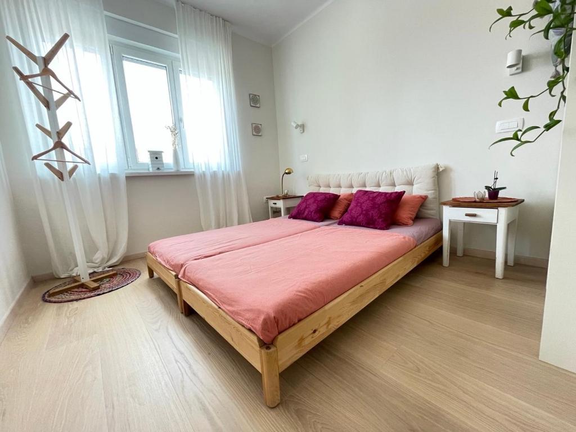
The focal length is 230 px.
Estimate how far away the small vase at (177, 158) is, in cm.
294.9
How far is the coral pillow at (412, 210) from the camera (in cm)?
216.0
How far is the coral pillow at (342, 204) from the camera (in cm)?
264.6
